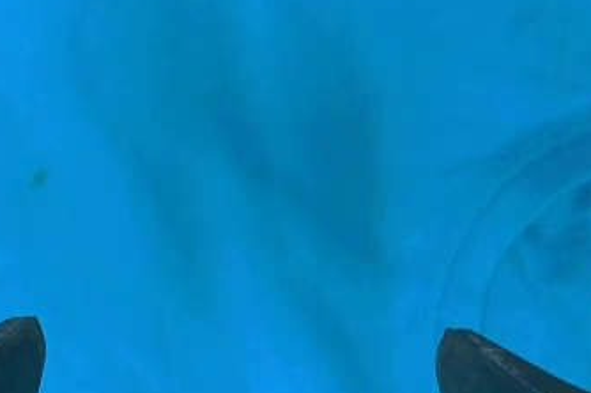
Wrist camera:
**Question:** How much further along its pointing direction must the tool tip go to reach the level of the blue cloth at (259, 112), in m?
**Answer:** Approx. 0.107m.

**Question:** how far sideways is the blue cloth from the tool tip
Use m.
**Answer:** Right by 0.006m.

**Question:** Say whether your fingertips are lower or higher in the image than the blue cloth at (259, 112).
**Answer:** Lower.

